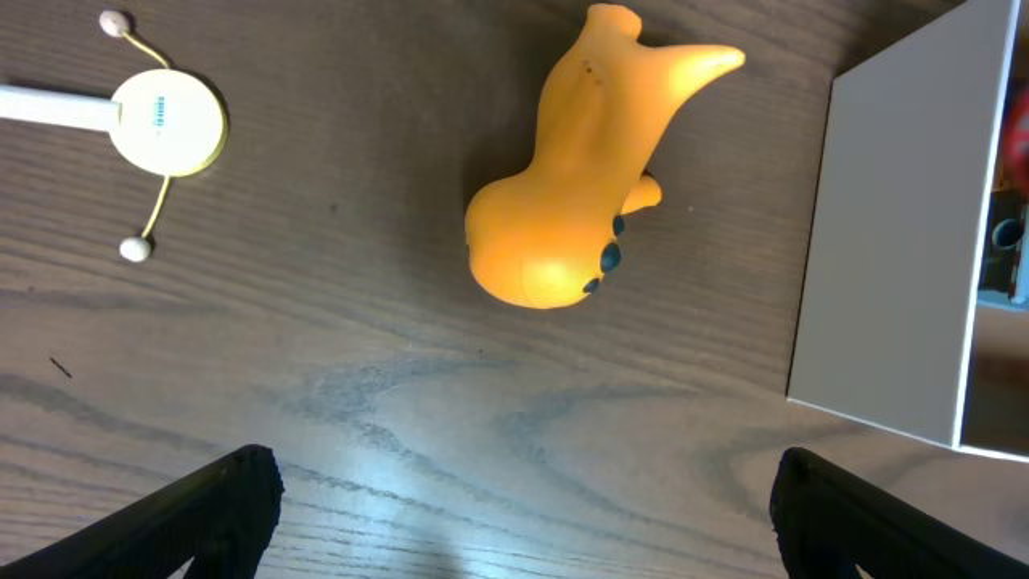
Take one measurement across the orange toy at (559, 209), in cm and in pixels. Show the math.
Physical size ≈ 12.8 cm
Endpoints: (505, 300), (658, 48)
Size in the image = √((658 − 505)² + (300 − 48)²) = 295 px
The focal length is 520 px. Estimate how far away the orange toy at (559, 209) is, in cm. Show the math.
Distance from the camera = focal length × physical size / size in the image = 520 × 12.8 / 295 = 22.6 cm
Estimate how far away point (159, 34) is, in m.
0.256
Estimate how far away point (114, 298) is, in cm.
25.1
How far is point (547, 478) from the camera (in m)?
0.275
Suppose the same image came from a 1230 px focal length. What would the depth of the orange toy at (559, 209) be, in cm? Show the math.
Distance from the camera = focal length × physical size / size in the image = 1230 × 12.8 / 295 = 53.4 cm
